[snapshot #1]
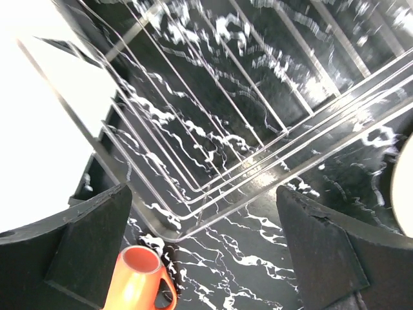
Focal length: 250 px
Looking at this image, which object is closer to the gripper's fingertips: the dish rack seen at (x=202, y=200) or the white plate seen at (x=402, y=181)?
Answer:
the dish rack
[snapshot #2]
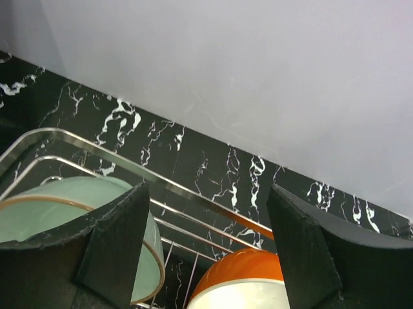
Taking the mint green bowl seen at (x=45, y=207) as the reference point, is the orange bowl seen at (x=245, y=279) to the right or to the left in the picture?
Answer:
right
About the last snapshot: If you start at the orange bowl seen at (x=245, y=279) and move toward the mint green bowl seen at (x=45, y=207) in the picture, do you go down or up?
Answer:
up
